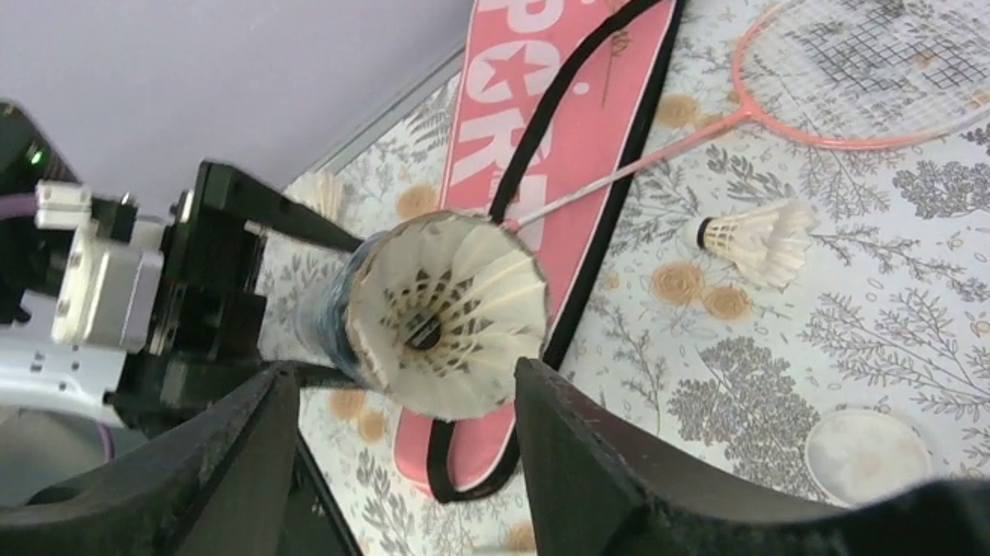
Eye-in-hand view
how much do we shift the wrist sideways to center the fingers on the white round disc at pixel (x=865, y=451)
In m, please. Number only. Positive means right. 0.294
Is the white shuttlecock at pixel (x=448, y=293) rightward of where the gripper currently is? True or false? true
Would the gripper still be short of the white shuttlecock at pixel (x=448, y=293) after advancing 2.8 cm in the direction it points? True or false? true
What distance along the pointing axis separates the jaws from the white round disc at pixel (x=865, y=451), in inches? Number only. 4.1
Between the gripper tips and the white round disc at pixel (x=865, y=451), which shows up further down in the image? the white round disc at pixel (x=865, y=451)
